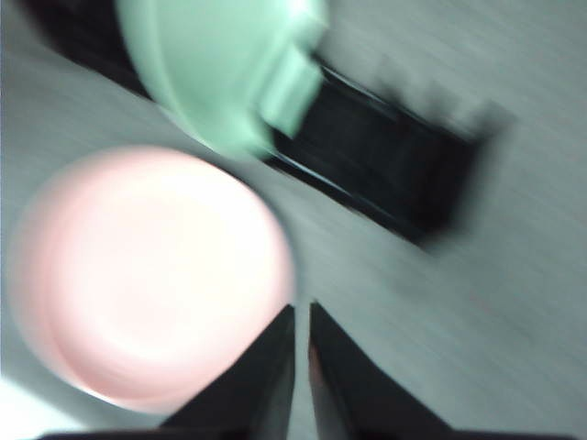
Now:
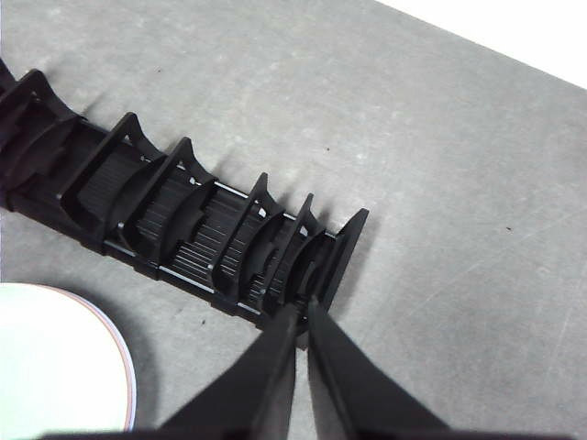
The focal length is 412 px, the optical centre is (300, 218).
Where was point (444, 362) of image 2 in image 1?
[565, 274]
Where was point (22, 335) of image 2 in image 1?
[175, 218]
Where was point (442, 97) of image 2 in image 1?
out of view
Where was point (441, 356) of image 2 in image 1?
[563, 268]
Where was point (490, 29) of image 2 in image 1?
out of view
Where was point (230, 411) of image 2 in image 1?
on the gripper
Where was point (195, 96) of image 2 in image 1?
out of view
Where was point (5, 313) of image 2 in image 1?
[157, 197]
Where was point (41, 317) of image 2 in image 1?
[191, 203]
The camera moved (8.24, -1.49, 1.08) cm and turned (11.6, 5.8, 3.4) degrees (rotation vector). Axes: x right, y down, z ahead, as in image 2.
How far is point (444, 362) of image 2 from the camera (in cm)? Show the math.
In image 1: (565, 274)
Lens distortion: small
Without the rotation = (565, 274) rotated by (-11.6, -5.8, -3.4) degrees = (525, 342)
Parallax in x = 525 − 444 = 81 px
Pixels from centre = 525 − 300 = 225 px
Depth = (focal length × move right − pixels from centre × move ahead) / parallax = (412 × 8.24 − 225 × 1.08) / 81 = (3394.88 − 243) / 81 = 3151.88 / 81 = 38.9 cm
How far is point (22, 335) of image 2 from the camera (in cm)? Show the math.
In image 1: (175, 218)
Lens distortion: small
Without the rotation = (175, 218) rotated by (-11.6, -5.8, -3.4) degrees = (127, 313)
Parallax in x = 127 − 22 = 105 px
Pixels from centre = 127 − 300 = -173 px
Depth = (focal length × move right − pixels from centre × move ahead) / parallax = (412 × 8.24 − (-173) × 1.08) / 105 = (3394.88 − (-186.84)) / 105 = 3581.72 / 105 = 34.1 cm
